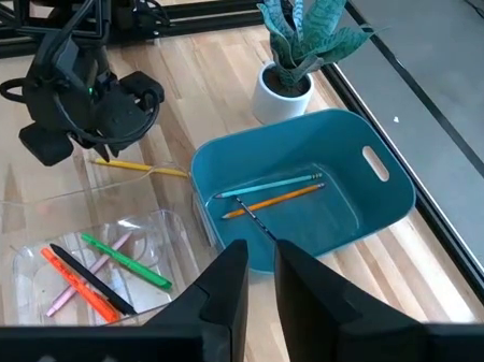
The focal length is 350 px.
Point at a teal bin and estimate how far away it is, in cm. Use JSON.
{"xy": [323, 143], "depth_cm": 56.1}
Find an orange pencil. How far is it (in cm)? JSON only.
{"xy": [98, 302], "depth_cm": 44.5}
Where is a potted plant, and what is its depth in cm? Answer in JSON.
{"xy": [308, 43], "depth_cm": 55.1}
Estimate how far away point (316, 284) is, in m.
0.074
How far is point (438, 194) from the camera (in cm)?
174.1
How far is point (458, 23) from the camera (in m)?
2.557
